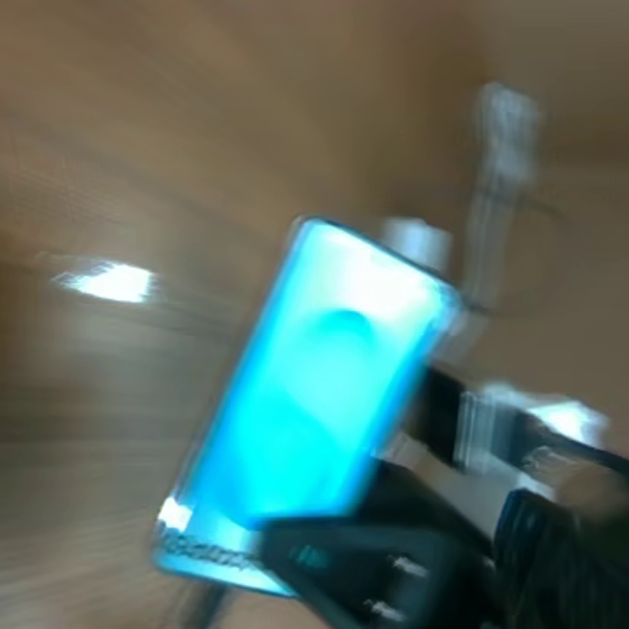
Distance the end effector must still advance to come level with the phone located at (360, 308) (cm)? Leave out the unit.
12
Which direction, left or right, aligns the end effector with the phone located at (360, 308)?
right
